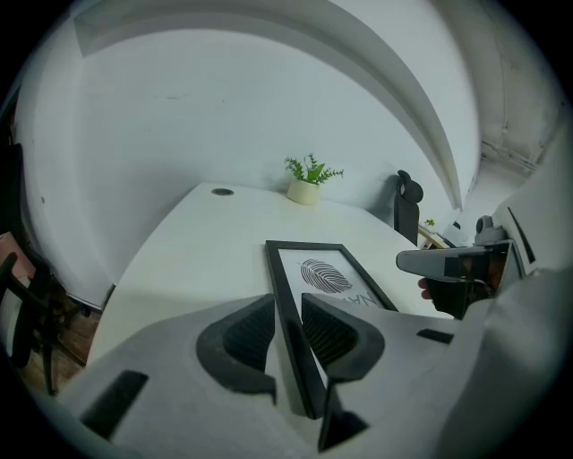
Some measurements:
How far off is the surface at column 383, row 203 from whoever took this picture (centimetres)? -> 80
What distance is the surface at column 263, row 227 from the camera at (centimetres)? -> 27
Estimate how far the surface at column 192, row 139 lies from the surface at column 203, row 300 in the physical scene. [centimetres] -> 50
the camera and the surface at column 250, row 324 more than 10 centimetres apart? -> No
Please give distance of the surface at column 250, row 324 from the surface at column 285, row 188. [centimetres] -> 53
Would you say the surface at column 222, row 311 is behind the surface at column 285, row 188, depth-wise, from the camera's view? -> No
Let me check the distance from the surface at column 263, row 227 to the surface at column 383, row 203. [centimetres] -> 89
